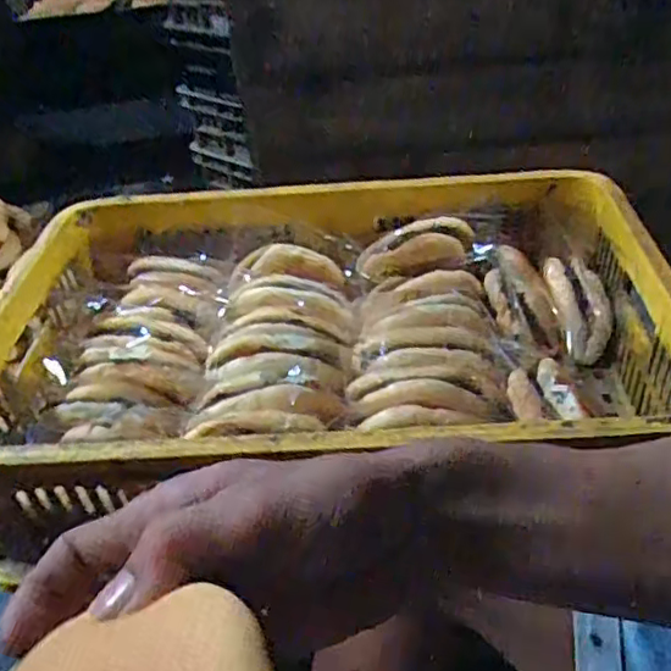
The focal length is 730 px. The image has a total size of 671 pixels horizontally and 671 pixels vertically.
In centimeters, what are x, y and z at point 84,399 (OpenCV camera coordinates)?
(-22.5, 5.8, 65.8)

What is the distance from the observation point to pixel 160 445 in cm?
50.9

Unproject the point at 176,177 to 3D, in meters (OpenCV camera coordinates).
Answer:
(-0.414, -0.410, 1.938)

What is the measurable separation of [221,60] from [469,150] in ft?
2.36

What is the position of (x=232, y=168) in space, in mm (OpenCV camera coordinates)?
(-236, -380, 1703)

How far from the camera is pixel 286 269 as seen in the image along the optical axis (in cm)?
80.3

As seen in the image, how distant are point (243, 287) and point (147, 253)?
16.7cm

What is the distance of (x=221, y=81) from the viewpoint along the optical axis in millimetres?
1669

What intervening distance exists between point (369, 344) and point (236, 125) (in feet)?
3.52

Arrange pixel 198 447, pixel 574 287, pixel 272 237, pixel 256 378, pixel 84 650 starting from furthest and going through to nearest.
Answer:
pixel 272 237
pixel 574 287
pixel 256 378
pixel 198 447
pixel 84 650

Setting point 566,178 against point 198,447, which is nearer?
point 198,447

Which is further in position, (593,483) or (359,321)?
(359,321)

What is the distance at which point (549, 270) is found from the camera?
0.77 meters

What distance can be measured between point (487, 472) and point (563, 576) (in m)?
0.05

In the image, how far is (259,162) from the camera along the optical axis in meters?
1.59

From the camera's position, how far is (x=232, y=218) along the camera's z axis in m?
0.84

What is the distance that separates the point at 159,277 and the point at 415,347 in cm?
31.6

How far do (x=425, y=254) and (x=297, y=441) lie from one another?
0.35m

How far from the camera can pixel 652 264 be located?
642mm

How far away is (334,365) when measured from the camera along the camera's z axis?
0.69 meters

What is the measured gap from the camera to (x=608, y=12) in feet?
1.66

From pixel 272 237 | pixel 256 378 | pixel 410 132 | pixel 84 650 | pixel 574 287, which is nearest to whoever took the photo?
pixel 84 650

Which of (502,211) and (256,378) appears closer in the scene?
(256,378)
